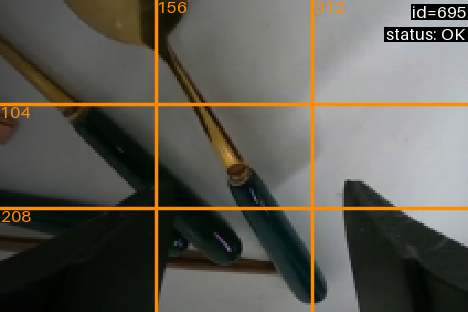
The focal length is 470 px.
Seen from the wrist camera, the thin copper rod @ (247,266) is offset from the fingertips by 0.6 cm left.
